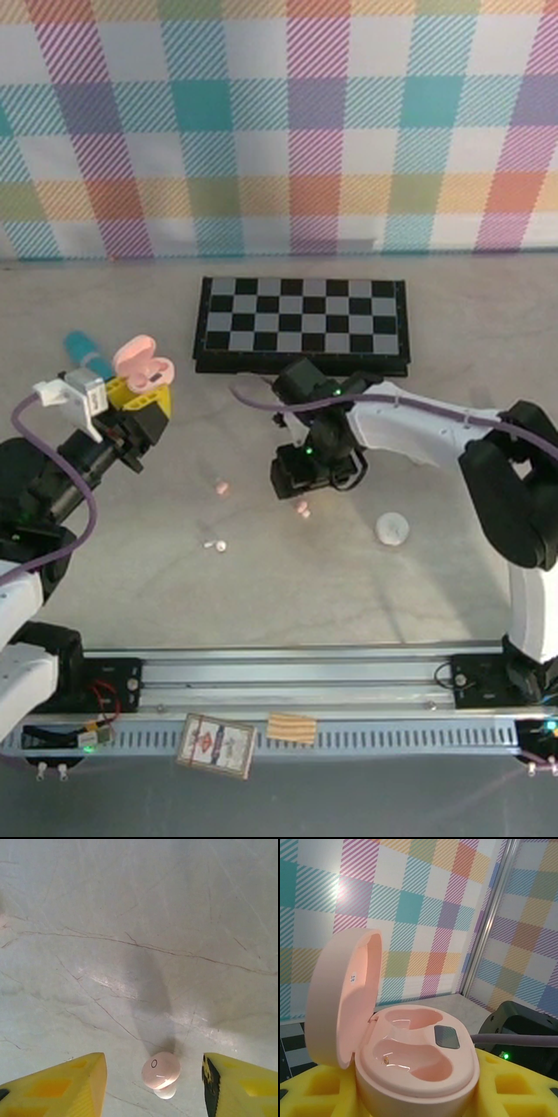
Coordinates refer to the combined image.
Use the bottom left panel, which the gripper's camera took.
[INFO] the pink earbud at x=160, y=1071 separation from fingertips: 1in
